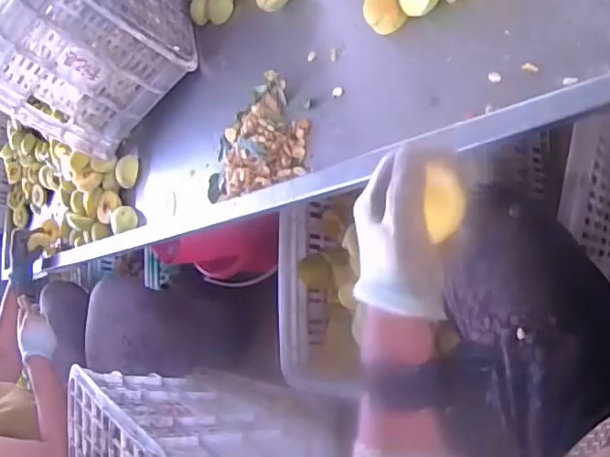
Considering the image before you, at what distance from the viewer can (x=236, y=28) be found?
882 millimetres

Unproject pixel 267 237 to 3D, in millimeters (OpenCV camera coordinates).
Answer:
(-72, 18, 1079)

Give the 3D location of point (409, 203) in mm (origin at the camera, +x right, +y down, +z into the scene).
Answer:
(71, -17, 378)

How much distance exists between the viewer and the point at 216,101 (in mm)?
863

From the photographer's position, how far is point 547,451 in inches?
17.24

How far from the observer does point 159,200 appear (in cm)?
94.1

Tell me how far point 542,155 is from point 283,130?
42.9cm

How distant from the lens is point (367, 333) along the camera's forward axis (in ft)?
1.335

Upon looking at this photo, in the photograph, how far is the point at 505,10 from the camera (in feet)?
1.724

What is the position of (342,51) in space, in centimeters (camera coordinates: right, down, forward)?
(4.3, -22.0, 68.4)

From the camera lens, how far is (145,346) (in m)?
0.997

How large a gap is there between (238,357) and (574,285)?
733 mm

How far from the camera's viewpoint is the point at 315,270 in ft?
2.982

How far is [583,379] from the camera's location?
428mm
